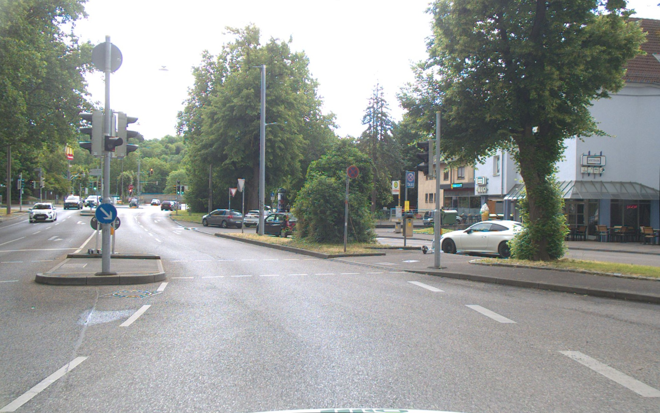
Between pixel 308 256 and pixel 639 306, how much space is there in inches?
448

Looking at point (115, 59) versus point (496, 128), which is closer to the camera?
point (115, 59)

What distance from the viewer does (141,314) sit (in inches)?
316

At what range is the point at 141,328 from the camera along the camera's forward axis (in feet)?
23.6

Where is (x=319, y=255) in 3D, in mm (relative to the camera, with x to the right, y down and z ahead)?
(-558, 1685, 18916)

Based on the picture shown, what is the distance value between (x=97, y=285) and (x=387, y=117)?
2127 inches

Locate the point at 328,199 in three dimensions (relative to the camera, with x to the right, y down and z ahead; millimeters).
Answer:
(-298, -162, 22299)

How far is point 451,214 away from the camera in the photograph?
5088 cm

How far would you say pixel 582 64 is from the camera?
559 inches

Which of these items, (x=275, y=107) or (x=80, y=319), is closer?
(x=80, y=319)

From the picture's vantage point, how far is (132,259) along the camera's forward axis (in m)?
15.9

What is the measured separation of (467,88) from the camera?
49.4ft

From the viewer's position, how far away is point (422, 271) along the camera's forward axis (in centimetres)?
1418

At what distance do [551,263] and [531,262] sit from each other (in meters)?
0.55

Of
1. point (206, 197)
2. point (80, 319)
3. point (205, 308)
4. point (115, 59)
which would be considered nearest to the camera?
point (80, 319)

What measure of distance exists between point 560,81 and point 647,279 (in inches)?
189

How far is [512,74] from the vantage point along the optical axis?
14579mm

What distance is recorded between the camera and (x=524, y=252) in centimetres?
1582

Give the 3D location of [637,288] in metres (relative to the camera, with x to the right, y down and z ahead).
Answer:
(5.78, 1.56, 10.63)

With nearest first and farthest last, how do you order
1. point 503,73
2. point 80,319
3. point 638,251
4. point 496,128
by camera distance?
point 80,319 < point 503,73 < point 496,128 < point 638,251

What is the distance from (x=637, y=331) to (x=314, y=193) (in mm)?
15893

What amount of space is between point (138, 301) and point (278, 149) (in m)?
42.9

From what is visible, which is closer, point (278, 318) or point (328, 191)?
point (278, 318)
